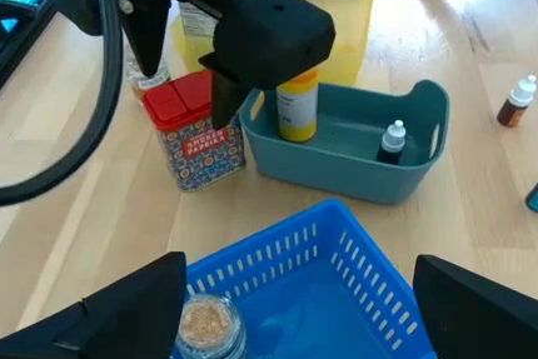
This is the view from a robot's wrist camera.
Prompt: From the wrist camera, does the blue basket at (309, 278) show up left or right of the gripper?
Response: To grasp the blue basket, the jaws have to slide right.

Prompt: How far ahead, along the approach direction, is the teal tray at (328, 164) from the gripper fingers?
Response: Looking down the gripper's axis, the fingertips are behind the teal tray at (328, 164) by 0.198 metres.

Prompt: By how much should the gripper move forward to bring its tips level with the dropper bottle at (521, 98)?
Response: Measured along the approach axis, the fingertips are short of the dropper bottle at (521, 98) by 0.266 metres.

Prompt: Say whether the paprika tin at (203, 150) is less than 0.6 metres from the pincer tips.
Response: yes

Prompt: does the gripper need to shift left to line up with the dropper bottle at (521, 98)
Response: no

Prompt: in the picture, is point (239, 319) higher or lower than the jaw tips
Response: In the picture, point (239, 319) appears lower than the jaw tips.

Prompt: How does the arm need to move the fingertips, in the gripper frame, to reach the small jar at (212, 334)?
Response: In the end effector's own frame, reaching the small jar at (212, 334) takes a move of 0.037 metres to the left, 0.088 metres down and 0.085 metres forward.

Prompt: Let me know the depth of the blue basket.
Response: The blue basket has a depth from the camera of 0.294 metres.

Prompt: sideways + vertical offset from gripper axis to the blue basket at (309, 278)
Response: In gripper coordinates, pointing the fingers straight at the blue basket at (309, 278) calls for a shift of 0.024 metres to the right and 0.098 metres down.

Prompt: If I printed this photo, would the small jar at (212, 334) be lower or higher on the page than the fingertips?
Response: In the photo, the small jar at (212, 334) appears lower than the fingertips.

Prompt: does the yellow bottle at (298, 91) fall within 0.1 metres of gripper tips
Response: no

